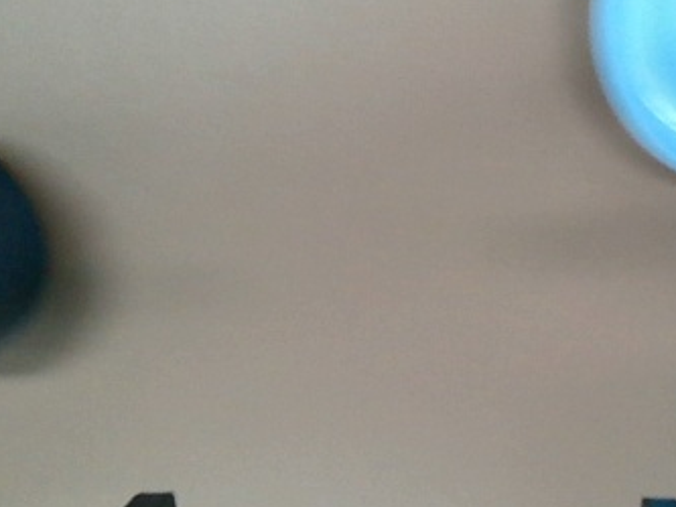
(1) Can you tell how far the spot at [354, 288] is from the camera? Reply in plain English.
Solution: Its depth is about 0.516 metres.
(2) From the camera's point of view, is the spot at [59, 445] or the spot at [329, 207] farther away? Reply in plain English.
Solution: Farther: the spot at [59, 445]
(3) Give me the range from the camera to the spot at [208, 264]. Reply in plain English.
Solution: Looks like 0.533 metres.
(4) Guess how far the spot at [331, 439] is from the lens. Reply in plain English.
Solution: Estimated at 0.563 metres.
(5) What's the distance to the spot at [11, 272] from the camera position? Reply in plain English.
Solution: Depth: 0.516 metres.
(6) What's the depth to the spot at [370, 205]? Reply in plain English.
Solution: Looks like 0.493 metres.
